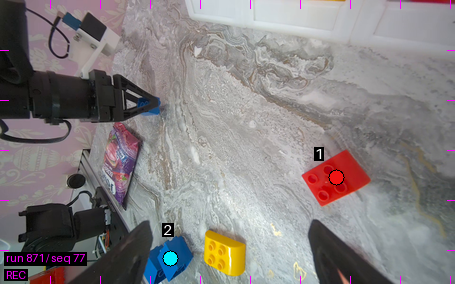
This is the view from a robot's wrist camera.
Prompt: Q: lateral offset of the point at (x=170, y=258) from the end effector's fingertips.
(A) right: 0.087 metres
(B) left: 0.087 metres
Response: B

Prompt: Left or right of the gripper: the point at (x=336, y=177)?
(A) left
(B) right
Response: B

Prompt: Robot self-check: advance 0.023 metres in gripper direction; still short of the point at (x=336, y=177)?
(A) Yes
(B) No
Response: A

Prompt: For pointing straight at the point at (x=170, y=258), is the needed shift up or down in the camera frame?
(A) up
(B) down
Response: B

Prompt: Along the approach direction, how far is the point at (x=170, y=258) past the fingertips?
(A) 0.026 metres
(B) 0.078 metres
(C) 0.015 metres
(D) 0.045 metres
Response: B

